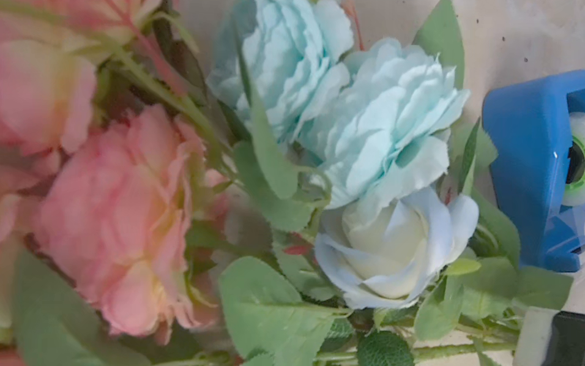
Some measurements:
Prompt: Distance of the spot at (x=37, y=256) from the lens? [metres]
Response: 0.130 m

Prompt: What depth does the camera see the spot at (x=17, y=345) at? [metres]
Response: 0.130 m

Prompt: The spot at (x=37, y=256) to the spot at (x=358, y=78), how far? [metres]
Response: 0.103 m

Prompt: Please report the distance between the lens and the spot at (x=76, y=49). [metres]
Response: 0.126 m

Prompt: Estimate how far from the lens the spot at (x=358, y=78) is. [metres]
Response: 0.133 m

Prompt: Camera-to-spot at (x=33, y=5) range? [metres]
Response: 0.125 m

